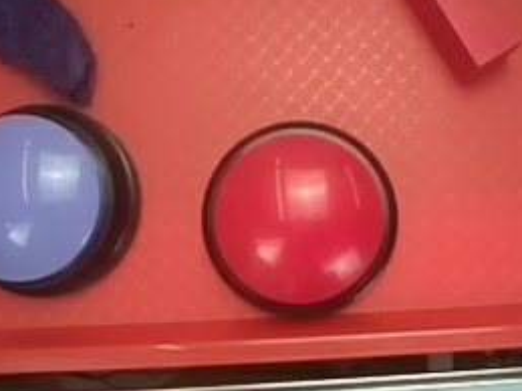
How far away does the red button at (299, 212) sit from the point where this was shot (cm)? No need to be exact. About 28 centimetres
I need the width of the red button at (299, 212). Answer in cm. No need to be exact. About 8 centimetres
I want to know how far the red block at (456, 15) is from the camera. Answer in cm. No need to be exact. About 30 centimetres
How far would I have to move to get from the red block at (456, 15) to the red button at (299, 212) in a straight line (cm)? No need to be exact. About 11 centimetres
